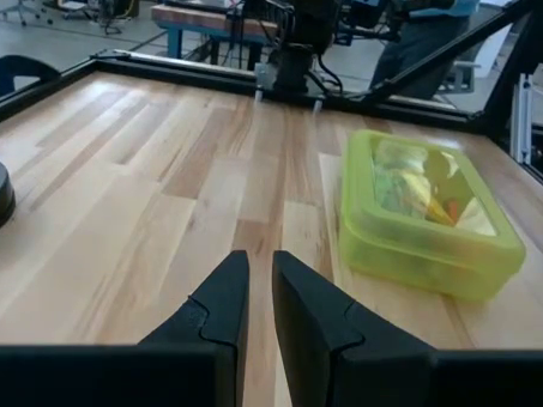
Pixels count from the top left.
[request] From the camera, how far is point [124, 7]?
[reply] 201.0 inches.
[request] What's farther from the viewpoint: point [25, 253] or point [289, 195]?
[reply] Point [289, 195].
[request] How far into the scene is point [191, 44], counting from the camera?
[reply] 82.8 inches.
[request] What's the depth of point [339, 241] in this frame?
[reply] 14.1 inches.
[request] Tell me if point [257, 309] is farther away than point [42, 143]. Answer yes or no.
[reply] No.
